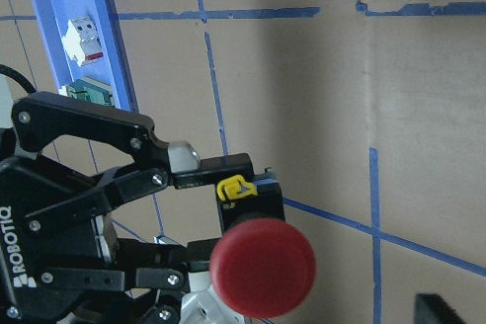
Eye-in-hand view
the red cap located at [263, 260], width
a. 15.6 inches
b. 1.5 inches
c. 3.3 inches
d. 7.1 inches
b.
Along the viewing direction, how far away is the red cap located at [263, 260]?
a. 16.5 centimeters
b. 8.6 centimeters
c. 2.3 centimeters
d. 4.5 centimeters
a.
